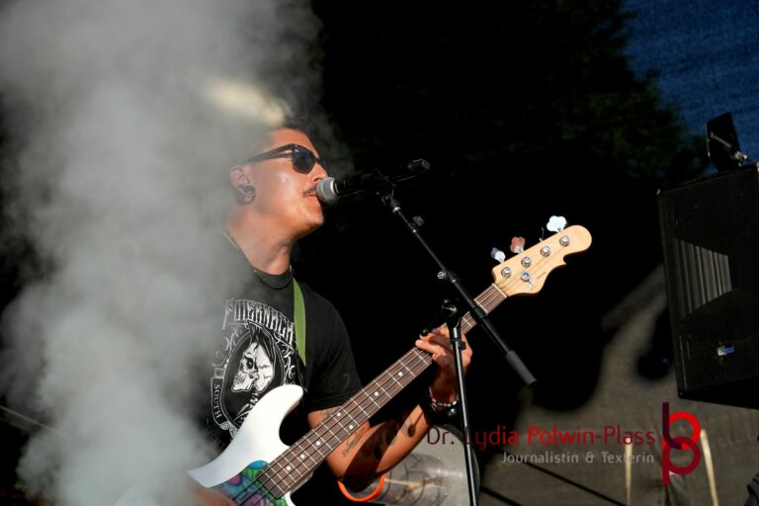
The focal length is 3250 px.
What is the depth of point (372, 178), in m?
6.244
